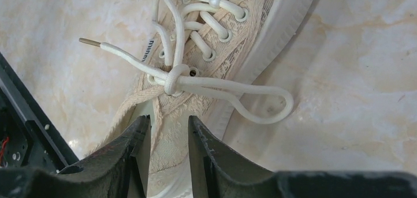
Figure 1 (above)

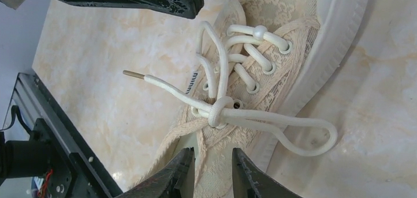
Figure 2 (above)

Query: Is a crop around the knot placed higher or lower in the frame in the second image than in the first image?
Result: lower
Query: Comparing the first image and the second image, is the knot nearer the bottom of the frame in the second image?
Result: yes
